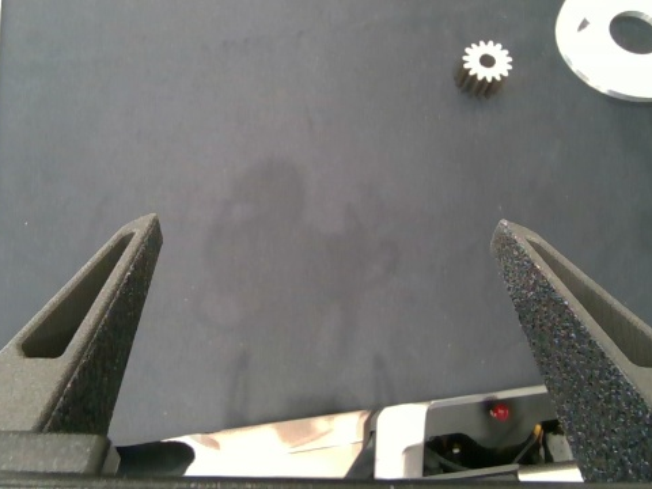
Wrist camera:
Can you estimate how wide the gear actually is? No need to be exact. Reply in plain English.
41 mm
